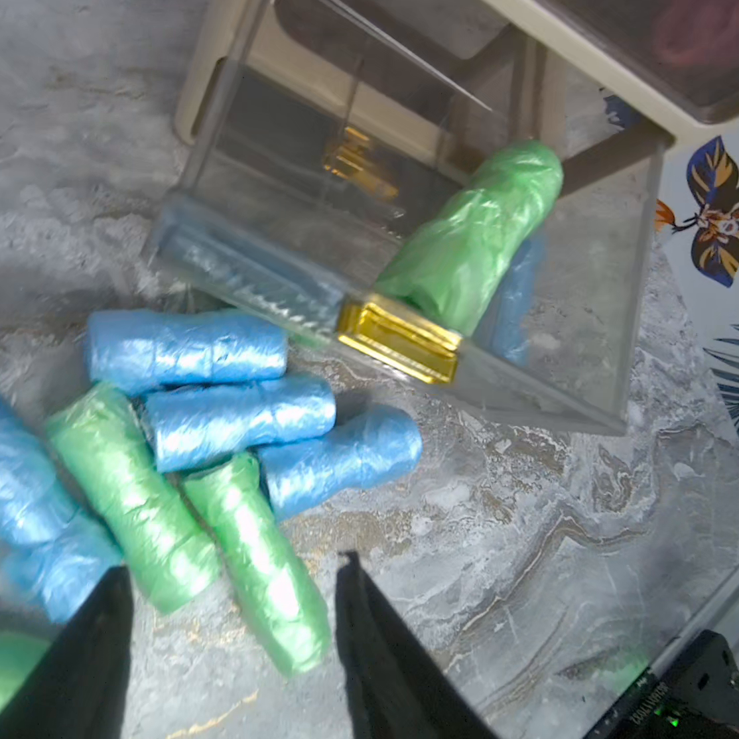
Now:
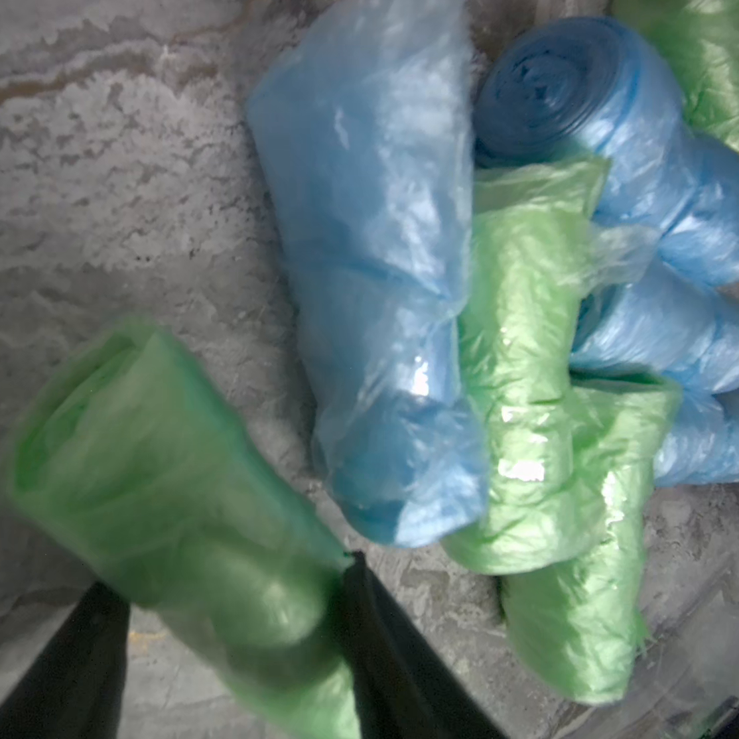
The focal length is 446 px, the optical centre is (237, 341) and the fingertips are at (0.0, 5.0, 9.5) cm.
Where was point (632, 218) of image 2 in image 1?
[174, 380]
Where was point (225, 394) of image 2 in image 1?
out of view
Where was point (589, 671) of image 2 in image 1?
[290, 652]
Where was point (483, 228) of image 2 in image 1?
[60, 441]
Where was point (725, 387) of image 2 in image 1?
[322, 428]
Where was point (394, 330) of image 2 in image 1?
[1, 521]
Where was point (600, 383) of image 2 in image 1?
[197, 473]
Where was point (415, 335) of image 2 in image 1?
[13, 519]
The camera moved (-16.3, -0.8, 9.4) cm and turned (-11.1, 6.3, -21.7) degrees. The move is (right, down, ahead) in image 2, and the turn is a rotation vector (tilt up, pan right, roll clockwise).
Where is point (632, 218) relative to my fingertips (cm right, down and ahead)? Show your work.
In image 1: (174, 380)
Lens distortion: small
Corrected for the turn = (174, 380) rotated by (11.1, -6.3, 21.7) degrees = (130, 259)
Shift in x = 130 - 632 = -502 px
Pixels from centre = 130 - 237 = -107 px
Depth = (focal length * move right - pixels from centre * move ahead) / shift = (446 * (-16.3) - (-107) * 9.4) / (-502) = (-7269.8 - (-1005.8)) / (-502) = -6264 / (-502) = 12.5 cm
Right of the camera: about 11.1 cm
Down from the camera: about -3.2 cm
From the fingertips = (right, down, depth) - fingertips = (11.1, -3.2, 12.5) - (0.0, 5.0, 9.5) = (11.1, -8.2, 3.0) cm
Would closing now pinch that exact spot? no
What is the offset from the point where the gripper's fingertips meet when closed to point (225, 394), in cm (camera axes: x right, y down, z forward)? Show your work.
In image 1: out of view, so can't triangulate
Estimated depth: about 10.7 cm
Right of the camera = (x - centre x) * depth / focal length = (225 - 237) * 10.7 / 446 = -0.3 cm
Down from the camera = (y - centre y) * depth / focal length = (394 - 341) * 10.7 / 446 = 1.3 cm
From the fingertips = (right, down, depth) - fingertips = (-0.3, 1.3, 10.7) - (0.0, 5.0, 9.5) = (-0.3, -3.7, 1.2) cm
Would closing now pinch that exact spot? no
